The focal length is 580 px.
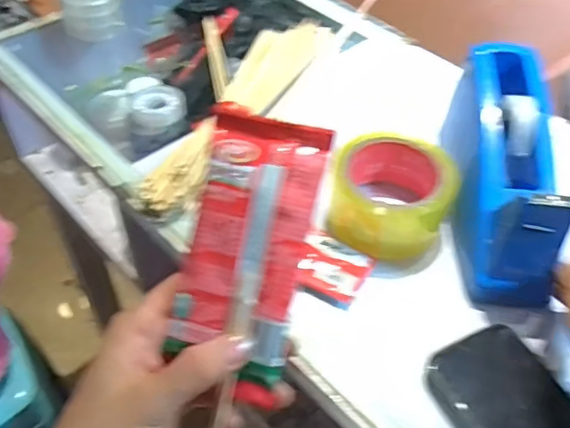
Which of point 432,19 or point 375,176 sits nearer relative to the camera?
point 375,176

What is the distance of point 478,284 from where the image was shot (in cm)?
44.2

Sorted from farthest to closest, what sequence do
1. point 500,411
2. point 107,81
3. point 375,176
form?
1. point 107,81
2. point 375,176
3. point 500,411

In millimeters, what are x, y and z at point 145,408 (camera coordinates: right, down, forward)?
(-63, 88, 262)

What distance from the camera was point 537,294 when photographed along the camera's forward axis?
0.428 m

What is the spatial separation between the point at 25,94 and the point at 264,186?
0.452m

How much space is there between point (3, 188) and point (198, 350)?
1.536 metres

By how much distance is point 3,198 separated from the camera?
1.609 meters

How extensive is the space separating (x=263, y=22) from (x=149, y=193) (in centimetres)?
36.2

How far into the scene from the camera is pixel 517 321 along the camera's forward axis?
44.3 centimetres

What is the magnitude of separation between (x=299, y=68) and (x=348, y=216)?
24.3 cm

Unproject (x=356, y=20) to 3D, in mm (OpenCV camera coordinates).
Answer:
(90, -243, 725)

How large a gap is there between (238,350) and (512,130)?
0.302 m

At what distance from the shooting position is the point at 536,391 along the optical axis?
38.8 centimetres

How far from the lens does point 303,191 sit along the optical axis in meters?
0.281

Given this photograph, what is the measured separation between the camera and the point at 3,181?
5.281ft

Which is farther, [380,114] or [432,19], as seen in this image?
[432,19]

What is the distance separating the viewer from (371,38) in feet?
2.321

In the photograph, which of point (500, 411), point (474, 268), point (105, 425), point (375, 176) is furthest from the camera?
point (375, 176)

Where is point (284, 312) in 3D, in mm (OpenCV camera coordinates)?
(0, 48, 280)

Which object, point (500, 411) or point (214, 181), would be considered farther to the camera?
point (500, 411)

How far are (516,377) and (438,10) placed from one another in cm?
63.7

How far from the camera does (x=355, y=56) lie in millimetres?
685
